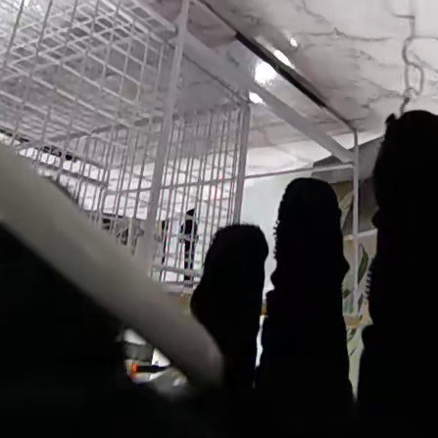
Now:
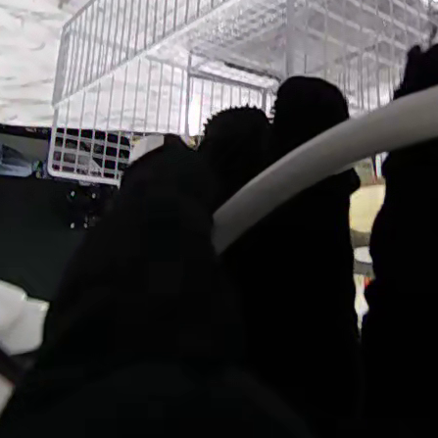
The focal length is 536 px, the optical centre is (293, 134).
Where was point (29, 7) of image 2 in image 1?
out of view
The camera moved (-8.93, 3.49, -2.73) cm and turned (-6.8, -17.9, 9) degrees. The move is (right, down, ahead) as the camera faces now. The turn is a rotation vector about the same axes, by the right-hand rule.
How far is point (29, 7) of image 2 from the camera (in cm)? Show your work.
In image 1: out of view, so can't triangulate
Estimated depth: about 50.9 cm
